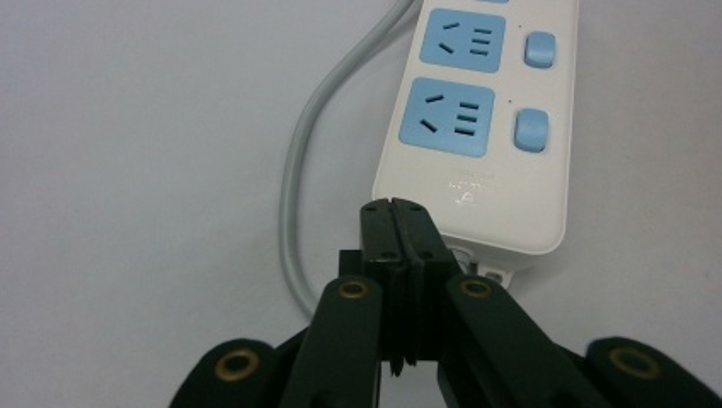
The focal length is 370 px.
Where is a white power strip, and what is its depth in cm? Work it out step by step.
Location: (474, 157)
Opposite edges: (389, 133), (569, 144)
Size in pixels = sqrt((569 - 389)**2 + (144 - 133)**2) = 180 px
Actual size ~ 7.0 cm
Depth = focal length * actual size / size in pixels = 370 * 7.0 / 180 = 14.4 cm
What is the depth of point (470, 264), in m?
0.149
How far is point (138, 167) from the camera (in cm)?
18.4
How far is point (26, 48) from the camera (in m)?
0.221
